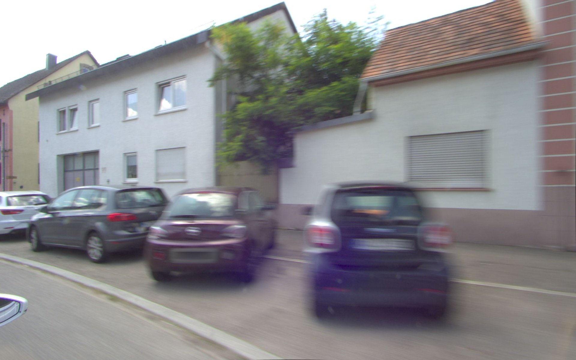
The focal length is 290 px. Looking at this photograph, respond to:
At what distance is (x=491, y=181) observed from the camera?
275 inches

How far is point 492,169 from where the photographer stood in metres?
6.99

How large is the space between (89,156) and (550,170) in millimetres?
19821

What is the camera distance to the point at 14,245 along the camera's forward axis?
7.96 meters

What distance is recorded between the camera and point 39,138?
22637mm

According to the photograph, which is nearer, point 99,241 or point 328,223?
point 328,223

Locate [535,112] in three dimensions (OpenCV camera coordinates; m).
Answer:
(5.53, -1.57, 6.60)

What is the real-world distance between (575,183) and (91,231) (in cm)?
1030

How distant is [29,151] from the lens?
22132 mm

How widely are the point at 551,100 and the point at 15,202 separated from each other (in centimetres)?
1445

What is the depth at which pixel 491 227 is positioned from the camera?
697cm

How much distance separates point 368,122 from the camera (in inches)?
333

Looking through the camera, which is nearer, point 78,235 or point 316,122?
point 78,235

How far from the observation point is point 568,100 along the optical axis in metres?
6.32

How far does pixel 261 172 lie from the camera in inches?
373

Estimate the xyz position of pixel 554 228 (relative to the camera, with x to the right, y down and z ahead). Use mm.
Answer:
(5800, 907, 6414)

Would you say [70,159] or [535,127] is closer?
[535,127]

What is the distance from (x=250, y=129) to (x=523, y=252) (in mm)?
7432

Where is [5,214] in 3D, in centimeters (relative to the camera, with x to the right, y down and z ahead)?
(-832, 82, 866)

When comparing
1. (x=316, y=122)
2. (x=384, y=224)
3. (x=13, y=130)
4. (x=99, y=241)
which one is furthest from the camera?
(x=13, y=130)

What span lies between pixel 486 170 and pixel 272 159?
610 centimetres

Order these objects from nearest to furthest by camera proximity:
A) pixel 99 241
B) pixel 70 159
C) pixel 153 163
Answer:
pixel 99 241 → pixel 153 163 → pixel 70 159

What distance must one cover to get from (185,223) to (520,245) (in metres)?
7.23
